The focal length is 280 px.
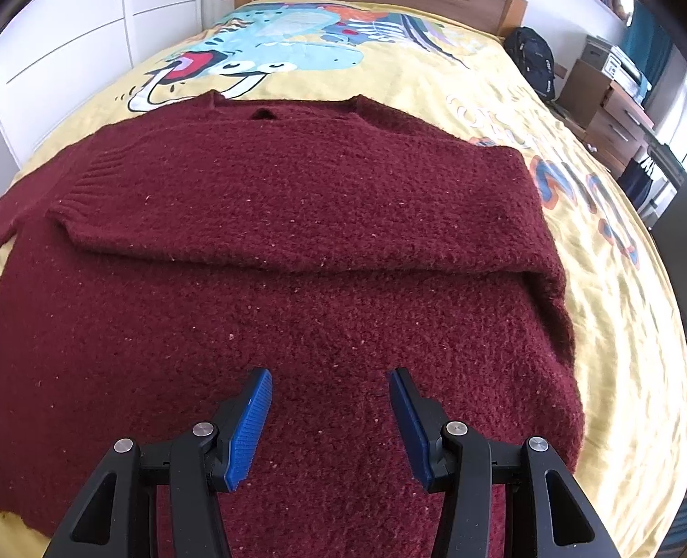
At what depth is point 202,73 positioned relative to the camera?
0.368 meters

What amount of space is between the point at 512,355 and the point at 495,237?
0.078 meters

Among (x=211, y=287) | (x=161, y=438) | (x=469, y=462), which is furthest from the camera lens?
(x=211, y=287)

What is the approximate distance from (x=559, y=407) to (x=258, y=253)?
0.207 m

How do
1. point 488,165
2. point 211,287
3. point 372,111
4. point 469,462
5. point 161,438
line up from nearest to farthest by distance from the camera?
point 469,462 → point 161,438 → point 211,287 → point 488,165 → point 372,111

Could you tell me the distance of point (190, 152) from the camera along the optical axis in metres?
0.204

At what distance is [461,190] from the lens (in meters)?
0.207

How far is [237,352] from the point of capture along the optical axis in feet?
0.431

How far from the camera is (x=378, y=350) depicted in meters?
0.142

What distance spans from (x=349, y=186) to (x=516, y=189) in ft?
0.465

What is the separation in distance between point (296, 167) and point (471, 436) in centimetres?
19.9

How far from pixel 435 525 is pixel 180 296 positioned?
0.183 metres

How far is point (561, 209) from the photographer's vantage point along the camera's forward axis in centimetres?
25.5

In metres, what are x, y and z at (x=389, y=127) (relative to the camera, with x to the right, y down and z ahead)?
(0.048, -0.154, 0.257)

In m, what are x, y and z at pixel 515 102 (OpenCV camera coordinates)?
(0.433, -0.451, 0.517)

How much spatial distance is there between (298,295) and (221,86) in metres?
0.374

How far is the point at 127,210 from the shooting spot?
166 millimetres

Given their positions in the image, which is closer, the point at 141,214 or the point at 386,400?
the point at 386,400

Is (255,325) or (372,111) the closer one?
(255,325)

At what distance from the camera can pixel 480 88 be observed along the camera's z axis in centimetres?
49.9

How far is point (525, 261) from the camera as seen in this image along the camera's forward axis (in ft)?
0.523

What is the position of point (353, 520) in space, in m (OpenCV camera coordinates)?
(0.006, 0.113, 0.098)

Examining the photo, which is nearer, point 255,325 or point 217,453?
point 217,453
